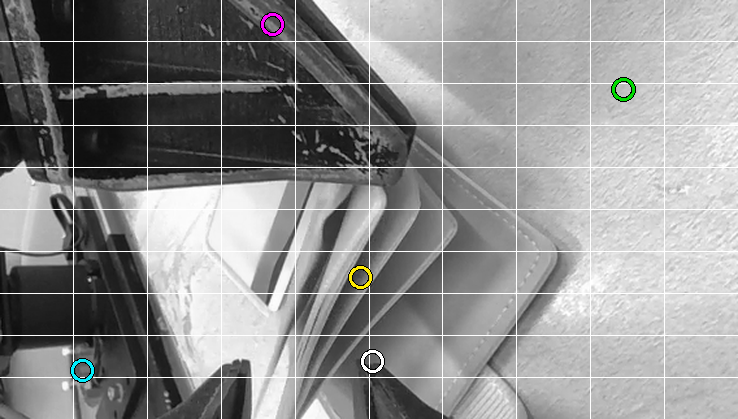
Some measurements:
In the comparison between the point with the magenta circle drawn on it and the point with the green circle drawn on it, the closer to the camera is the point with the magenta circle drawn on it.
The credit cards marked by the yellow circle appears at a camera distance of 158 mm.
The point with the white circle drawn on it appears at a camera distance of 199 mm.
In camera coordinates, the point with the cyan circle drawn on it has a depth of 450 mm.
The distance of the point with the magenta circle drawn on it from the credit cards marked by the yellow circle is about 72 mm.
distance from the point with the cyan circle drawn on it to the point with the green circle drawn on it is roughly 464 mm
